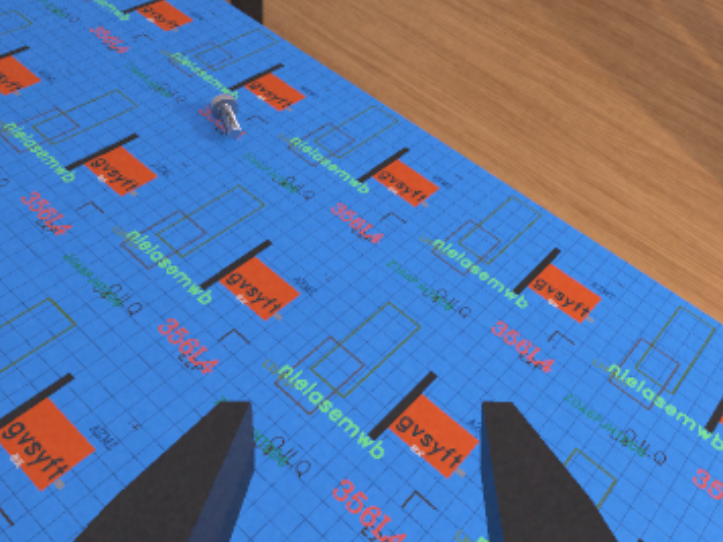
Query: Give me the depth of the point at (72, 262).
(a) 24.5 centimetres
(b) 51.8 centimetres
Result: (b)
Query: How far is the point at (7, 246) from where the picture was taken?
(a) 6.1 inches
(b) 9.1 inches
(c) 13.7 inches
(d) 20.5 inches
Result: (d)
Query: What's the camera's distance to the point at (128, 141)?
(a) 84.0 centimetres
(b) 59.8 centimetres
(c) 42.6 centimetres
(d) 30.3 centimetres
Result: (b)
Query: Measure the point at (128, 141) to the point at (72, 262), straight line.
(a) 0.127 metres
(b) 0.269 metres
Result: (a)
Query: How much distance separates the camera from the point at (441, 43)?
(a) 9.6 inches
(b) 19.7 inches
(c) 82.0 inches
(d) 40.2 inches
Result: (c)
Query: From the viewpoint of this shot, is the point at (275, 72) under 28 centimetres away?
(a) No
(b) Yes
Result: (a)
